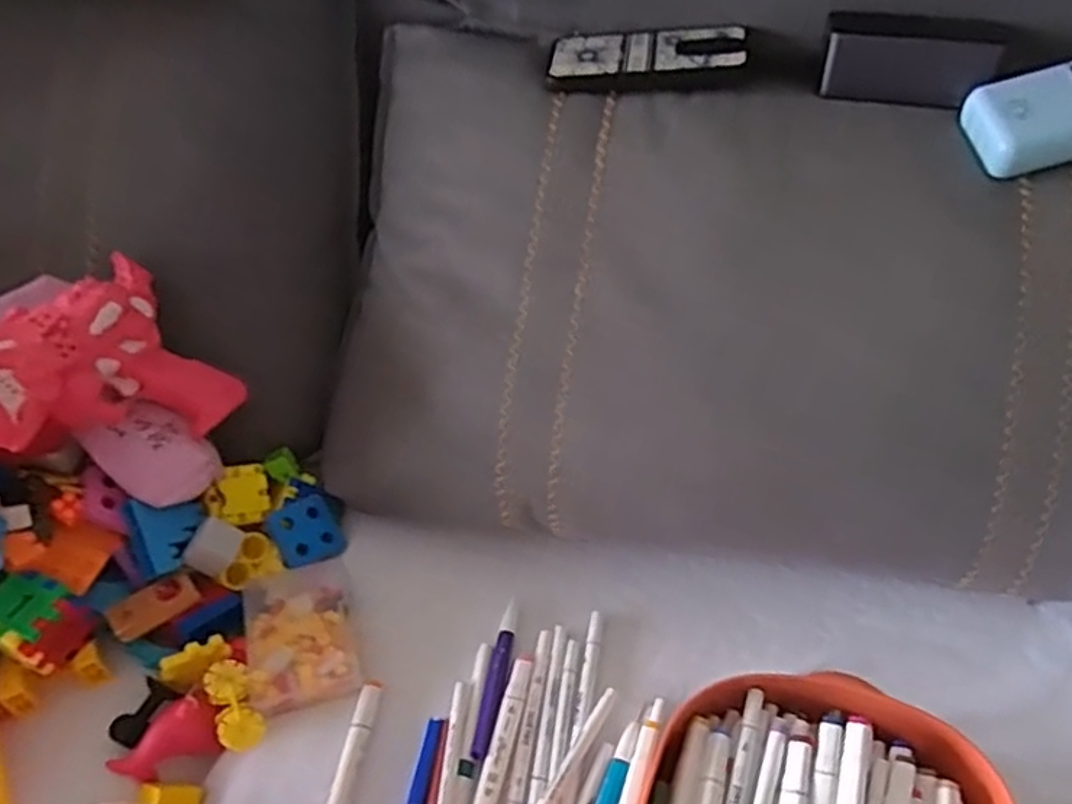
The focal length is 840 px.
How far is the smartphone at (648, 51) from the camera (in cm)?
66.3
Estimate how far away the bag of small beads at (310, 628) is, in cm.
64.2
